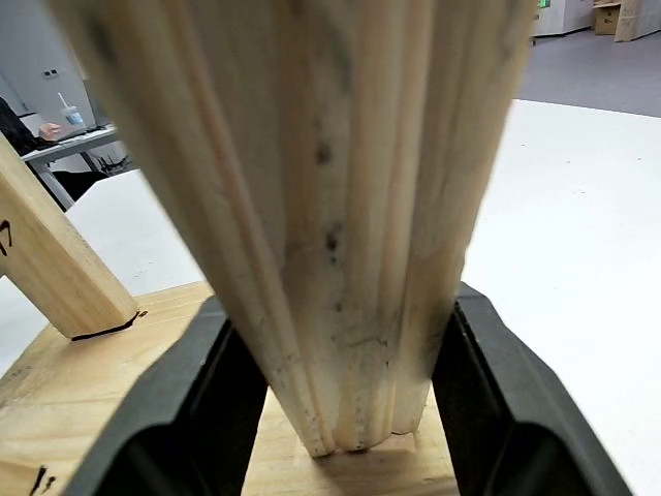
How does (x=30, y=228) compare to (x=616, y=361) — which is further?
(x=30, y=228)

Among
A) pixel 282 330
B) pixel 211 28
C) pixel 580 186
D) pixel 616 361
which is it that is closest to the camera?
pixel 211 28

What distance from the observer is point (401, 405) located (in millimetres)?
92

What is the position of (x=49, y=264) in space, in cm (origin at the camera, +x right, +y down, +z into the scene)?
(-18.0, 0.1, 19.2)

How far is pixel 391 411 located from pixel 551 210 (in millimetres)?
210

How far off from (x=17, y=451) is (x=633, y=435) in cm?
28.5

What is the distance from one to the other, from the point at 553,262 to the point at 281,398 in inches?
7.16

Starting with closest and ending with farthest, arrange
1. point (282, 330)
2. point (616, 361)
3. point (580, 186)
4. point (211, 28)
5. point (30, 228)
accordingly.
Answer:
point (211, 28), point (282, 330), point (616, 361), point (30, 228), point (580, 186)

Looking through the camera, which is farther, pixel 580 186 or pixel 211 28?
pixel 580 186

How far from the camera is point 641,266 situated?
17.1 centimetres

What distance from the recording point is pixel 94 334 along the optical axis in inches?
8.88

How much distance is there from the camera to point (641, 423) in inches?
4.45

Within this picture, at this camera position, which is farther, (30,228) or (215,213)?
(30,228)

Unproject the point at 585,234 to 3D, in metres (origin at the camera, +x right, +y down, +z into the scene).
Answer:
(0.156, -0.019, 0.202)

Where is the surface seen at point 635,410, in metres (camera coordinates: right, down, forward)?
(0.112, 0.056, 0.117)

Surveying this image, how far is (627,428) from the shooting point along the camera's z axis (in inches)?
4.45

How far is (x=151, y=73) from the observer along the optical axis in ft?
0.11

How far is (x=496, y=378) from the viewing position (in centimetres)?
5.5

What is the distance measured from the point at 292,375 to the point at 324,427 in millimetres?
34

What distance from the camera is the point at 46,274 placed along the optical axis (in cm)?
19.5

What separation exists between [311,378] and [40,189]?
0.711ft

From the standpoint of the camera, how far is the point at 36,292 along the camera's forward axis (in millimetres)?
199

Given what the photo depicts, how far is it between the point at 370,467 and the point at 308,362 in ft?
0.22
